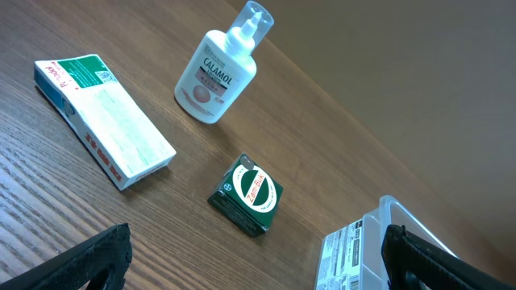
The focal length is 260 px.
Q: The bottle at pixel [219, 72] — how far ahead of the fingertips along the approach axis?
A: Along the gripper's pointing direction, the bottle at pixel [219, 72] lies ahead of the fingertips by 19.5cm.
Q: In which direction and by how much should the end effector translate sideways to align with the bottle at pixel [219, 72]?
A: The sideways correction needed to align the end effector with the bottle at pixel [219, 72] is 3.8cm to the left.
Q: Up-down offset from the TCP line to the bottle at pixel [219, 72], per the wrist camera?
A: The TCP, moving up or down in the tool frame to center on the bottle at pixel [219, 72], needs to go 2.3cm up.
